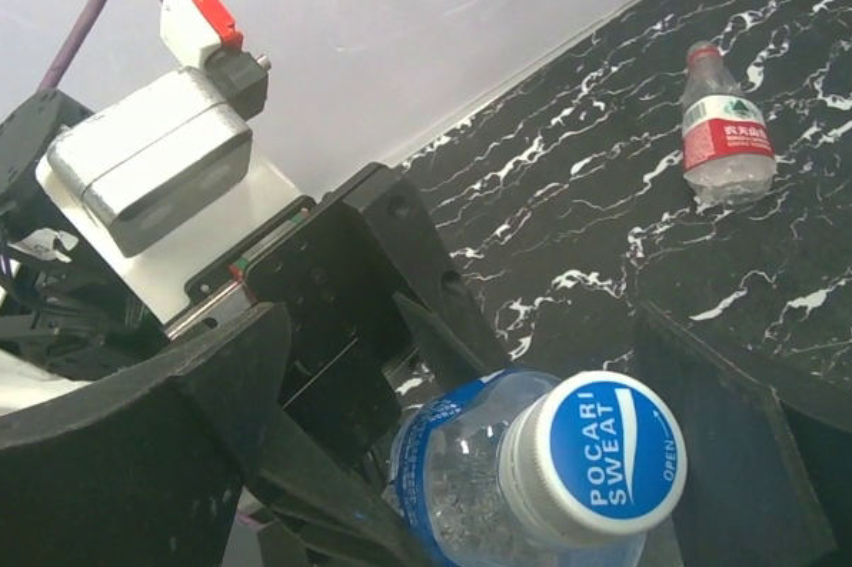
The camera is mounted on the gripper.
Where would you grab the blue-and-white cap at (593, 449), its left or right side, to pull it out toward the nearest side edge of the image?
right
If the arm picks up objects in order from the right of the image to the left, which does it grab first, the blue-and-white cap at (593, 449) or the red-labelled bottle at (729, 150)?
the red-labelled bottle
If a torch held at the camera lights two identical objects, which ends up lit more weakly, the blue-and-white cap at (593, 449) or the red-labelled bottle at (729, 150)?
the red-labelled bottle
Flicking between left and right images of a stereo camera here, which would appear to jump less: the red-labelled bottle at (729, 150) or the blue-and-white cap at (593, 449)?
the red-labelled bottle
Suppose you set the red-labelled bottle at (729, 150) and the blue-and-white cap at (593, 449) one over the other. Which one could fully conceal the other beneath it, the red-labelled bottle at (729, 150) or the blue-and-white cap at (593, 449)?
the red-labelled bottle
